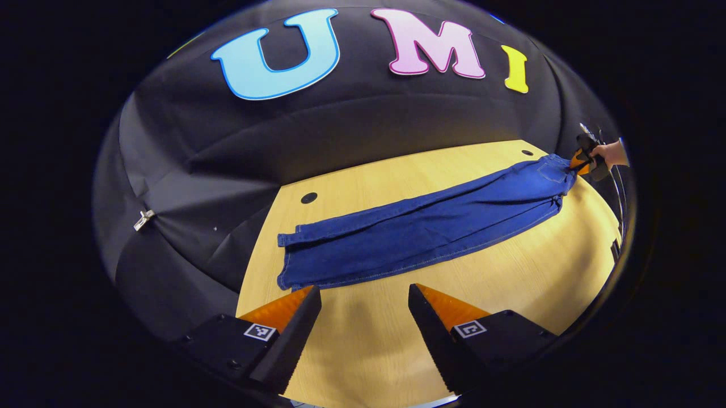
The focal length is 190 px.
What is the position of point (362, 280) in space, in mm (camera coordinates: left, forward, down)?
(1, 271, 134)

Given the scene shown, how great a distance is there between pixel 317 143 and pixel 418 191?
31.9cm

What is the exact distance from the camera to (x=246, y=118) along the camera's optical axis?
1.160ft

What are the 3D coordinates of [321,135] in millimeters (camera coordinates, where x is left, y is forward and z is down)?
(114, 459, -229)

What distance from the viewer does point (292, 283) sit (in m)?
0.283

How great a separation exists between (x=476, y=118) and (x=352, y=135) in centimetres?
43.1

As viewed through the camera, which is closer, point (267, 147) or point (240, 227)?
point (267, 147)

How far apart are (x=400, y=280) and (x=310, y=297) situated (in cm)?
17.5

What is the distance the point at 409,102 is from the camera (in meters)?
0.412

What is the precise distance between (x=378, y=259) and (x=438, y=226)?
135mm

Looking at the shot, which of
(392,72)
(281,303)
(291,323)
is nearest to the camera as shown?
(291,323)

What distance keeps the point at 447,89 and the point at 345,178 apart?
44.7 centimetres

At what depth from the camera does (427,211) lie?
36.0 cm

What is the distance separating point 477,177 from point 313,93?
496mm

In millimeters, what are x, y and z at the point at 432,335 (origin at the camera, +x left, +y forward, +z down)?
(-44, 81, 92)

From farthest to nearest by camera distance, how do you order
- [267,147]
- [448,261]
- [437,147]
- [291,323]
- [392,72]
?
[437,147]
[267,147]
[392,72]
[448,261]
[291,323]

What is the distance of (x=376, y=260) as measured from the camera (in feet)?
0.971

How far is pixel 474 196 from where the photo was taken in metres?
0.360

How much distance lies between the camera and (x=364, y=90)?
0.372 m

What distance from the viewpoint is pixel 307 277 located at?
0.289 m

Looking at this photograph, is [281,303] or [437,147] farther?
[437,147]

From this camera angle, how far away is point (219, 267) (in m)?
0.480

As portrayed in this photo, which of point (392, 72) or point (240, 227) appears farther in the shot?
point (240, 227)
